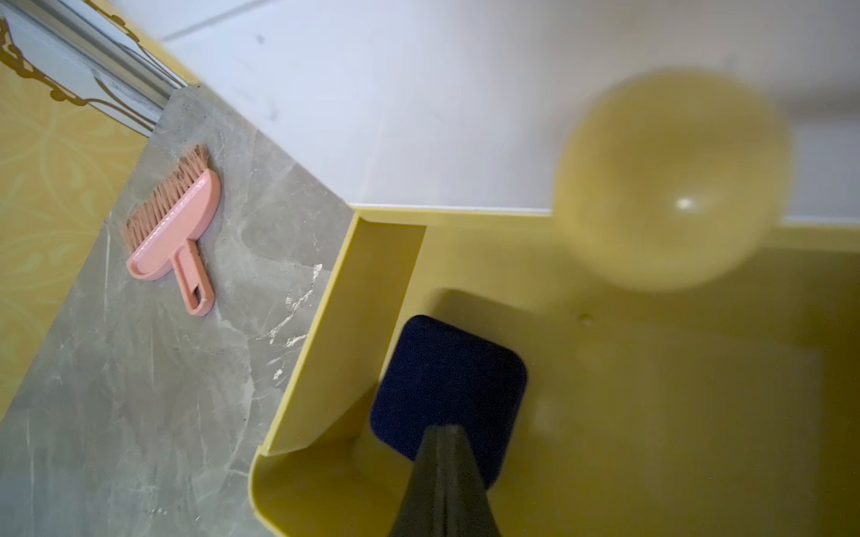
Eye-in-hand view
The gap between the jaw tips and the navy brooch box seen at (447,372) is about 3.4 centimetres.
